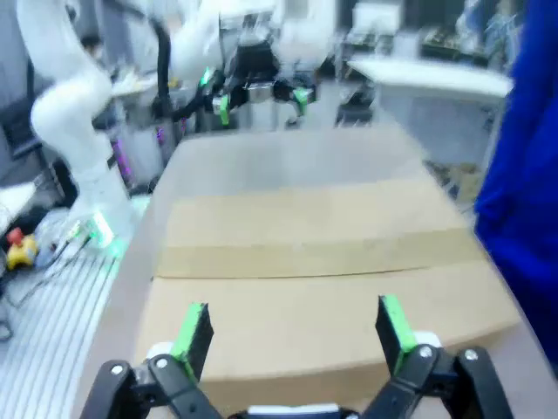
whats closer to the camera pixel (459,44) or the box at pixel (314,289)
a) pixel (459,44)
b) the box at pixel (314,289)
b

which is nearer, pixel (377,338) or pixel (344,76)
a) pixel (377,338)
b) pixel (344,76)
a

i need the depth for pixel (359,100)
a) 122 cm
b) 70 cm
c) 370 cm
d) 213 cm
d

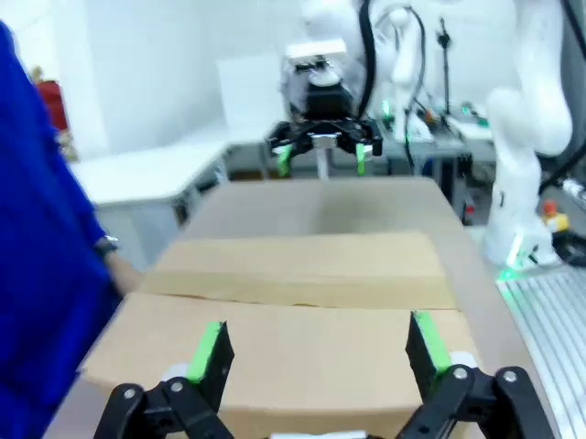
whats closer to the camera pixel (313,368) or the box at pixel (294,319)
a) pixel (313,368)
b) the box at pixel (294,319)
a

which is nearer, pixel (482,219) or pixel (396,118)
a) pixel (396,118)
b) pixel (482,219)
a

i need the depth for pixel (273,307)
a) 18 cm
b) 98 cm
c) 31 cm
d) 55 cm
c

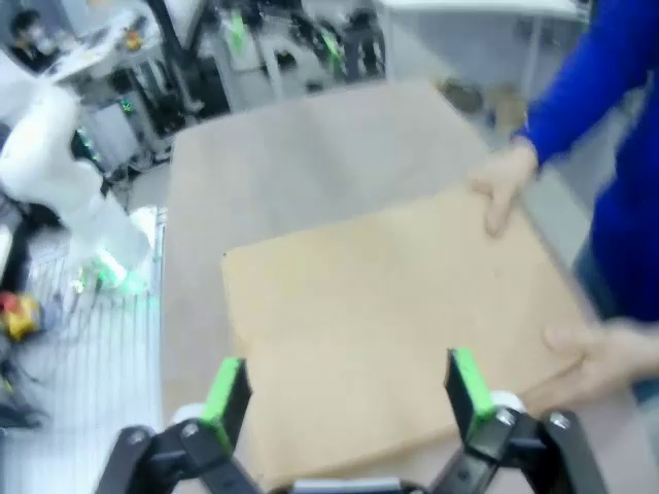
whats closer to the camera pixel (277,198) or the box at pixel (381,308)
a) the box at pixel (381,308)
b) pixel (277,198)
a

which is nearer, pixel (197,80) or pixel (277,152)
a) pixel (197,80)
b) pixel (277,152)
b

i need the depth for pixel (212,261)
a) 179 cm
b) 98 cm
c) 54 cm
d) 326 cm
c

